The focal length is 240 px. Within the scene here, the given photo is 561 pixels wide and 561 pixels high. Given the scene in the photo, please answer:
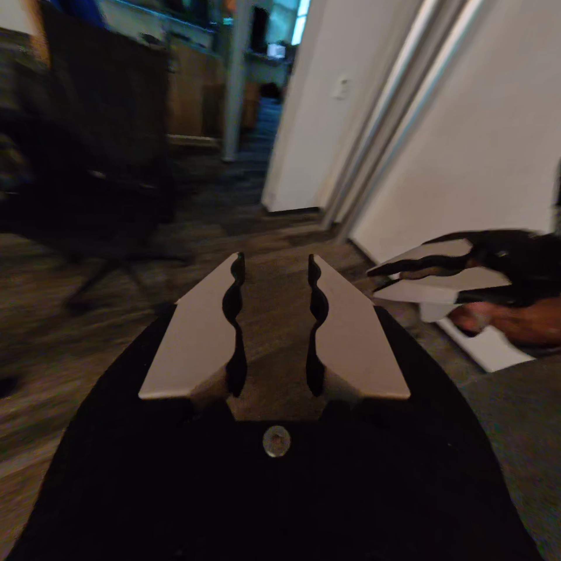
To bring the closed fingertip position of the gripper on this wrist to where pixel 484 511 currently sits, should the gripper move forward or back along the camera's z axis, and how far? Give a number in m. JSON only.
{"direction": "back", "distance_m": 0.109}

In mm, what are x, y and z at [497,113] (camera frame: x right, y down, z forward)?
(1199, -921, 1301)

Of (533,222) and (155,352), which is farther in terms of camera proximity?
(533,222)

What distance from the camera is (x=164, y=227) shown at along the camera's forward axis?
1.792 meters

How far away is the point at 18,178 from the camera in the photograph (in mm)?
1629

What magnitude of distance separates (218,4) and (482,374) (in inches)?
236.47

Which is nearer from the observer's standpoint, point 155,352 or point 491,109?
point 155,352

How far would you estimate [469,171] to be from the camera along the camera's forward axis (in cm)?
145.8

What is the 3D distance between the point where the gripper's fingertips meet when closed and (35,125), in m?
1.364

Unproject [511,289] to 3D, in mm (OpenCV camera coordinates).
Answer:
(185, 7, 188)

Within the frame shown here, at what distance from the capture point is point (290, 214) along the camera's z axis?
7.971 ft

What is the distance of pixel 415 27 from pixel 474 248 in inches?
76.42

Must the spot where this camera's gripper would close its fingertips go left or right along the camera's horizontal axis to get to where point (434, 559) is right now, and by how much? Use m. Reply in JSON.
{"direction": "right", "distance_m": 0.024}

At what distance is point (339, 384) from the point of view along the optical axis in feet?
0.222

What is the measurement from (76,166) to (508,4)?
7.408ft

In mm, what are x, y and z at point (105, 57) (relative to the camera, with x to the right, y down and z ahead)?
(-654, -832, 880)

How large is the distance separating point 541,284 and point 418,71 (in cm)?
189.3

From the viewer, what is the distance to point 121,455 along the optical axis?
5.1cm

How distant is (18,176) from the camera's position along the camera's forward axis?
65.04 inches

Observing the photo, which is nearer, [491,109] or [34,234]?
[34,234]

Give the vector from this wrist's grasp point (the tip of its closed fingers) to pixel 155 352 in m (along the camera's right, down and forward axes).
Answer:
(-0.040, 0.037, -0.078)

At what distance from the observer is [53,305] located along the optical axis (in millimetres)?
1212

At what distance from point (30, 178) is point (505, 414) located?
5.272 feet

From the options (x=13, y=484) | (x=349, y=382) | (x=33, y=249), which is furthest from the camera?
(x=33, y=249)

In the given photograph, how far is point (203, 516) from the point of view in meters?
0.041

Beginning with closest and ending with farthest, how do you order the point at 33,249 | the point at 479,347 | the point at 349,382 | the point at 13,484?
1. the point at 349,382
2. the point at 13,484
3. the point at 33,249
4. the point at 479,347

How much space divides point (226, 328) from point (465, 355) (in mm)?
2245
